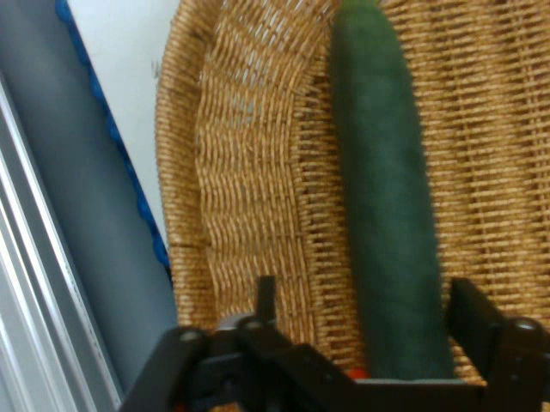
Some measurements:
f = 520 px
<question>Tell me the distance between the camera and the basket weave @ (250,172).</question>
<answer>27.2 cm</answer>
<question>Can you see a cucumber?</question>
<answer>yes</answer>
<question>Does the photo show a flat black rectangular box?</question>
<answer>no</answer>
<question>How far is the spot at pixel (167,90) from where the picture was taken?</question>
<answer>23.7 cm</answer>
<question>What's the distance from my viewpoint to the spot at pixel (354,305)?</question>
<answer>27.3 cm</answer>
